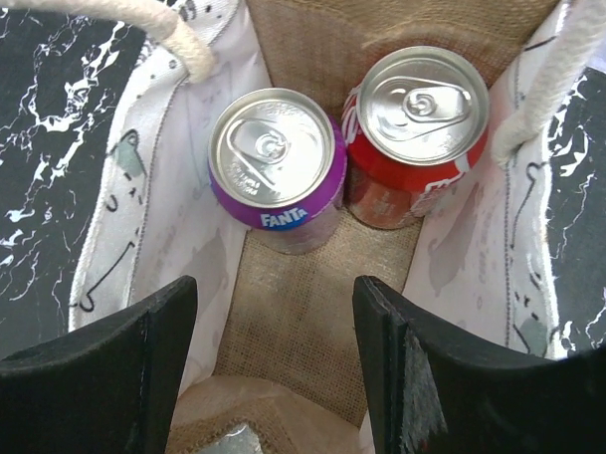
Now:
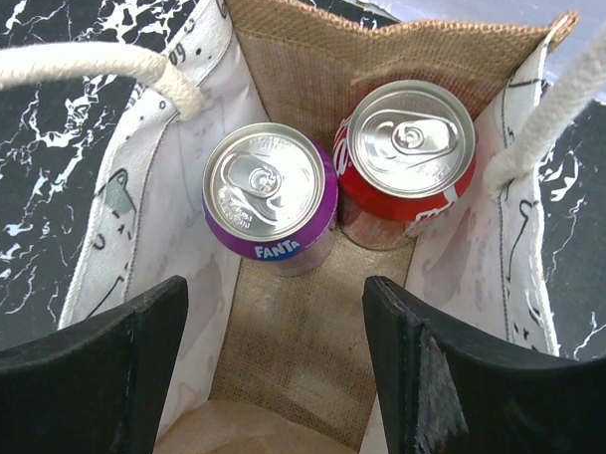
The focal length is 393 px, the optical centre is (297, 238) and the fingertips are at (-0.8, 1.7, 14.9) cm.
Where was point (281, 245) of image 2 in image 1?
[287, 213]
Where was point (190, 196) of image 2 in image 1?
[197, 167]
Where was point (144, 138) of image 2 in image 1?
[154, 100]
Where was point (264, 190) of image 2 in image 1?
[271, 156]
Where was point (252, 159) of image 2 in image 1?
[259, 125]
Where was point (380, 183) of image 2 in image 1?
[390, 151]
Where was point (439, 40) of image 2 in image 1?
out of view
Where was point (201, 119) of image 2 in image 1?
[209, 85]
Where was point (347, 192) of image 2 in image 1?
[356, 162]
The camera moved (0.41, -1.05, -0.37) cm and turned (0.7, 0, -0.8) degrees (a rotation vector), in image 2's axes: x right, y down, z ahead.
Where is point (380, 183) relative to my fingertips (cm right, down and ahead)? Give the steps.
Same point in image 1: (390, 151)
Lens distortion: small
Corrected for the turn = (390, 151) rotated by (-0.7, 0, 0.8) degrees = (391, 157)
Disparity in y = 157 - 183 = -26 px
Pixels from centre = 157 - 238 = -81 px
Depth = (focal length * move down - pixels from centre * move ahead) / disparity = (393 * (-1.05) - (-81) * (-0.37)) / (-26) = (-412.65 - 29.97) / (-26) = -442.62 / (-26) = 17.0 cm
Right of the camera = (x - centre x) * depth / focal length = (380 - 297) * 17.0 / 393 = 3.6 cm
Down from the camera = (y - centre y) * depth / focal length = (183 - 238) * 17.0 / 393 = -2.4 cm
Offset = (right, down, depth) - fingertips = (3.6, -2.4, 17.0) - (-0.8, 1.7, 14.9) = (4.4, -4.1, 2.1) cm
Would the fingertips close on that exact spot? no
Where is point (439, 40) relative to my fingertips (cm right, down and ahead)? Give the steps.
Same point in image 1: out of view, so can't triangulate
Depth by eye ≈ 14.6 cm
Right of the camera = (x - centre x) * depth / focal length = (439 - 297) * 14.6 / 393 = 5.3 cm
Down from the camera = (y - centre y) * depth / focal length = (40 - 238) * 14.6 / 393 = -7.4 cm
Offset = (right, down, depth) - fingertips = (5.3, -7.4, 14.6) - (-0.8, 1.7, 14.9) = (6.1, -9.1, -0.3) cm
Would the fingertips close on that exact spot? no
